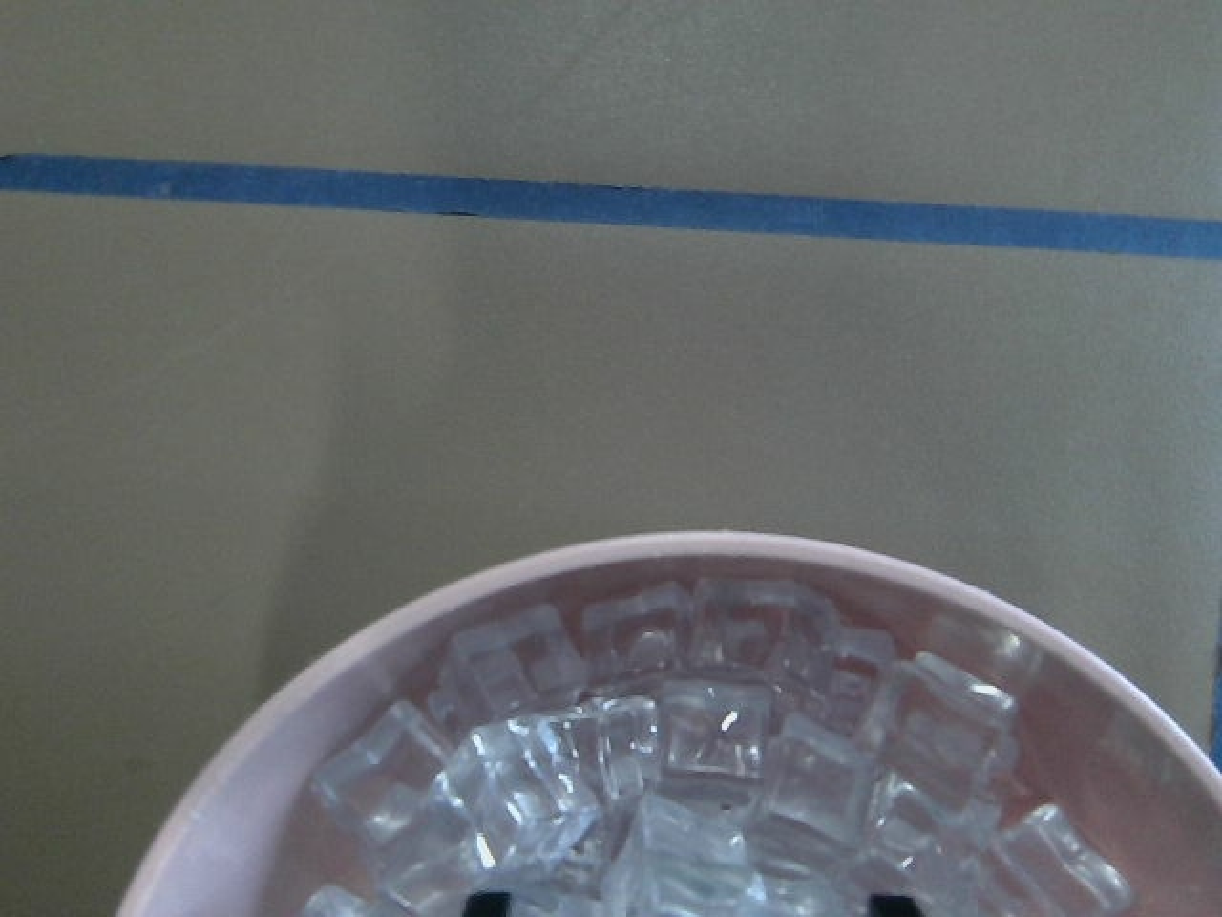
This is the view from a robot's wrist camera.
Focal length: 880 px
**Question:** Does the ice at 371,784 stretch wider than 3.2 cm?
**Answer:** no

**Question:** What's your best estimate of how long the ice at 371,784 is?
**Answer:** 2.8 cm

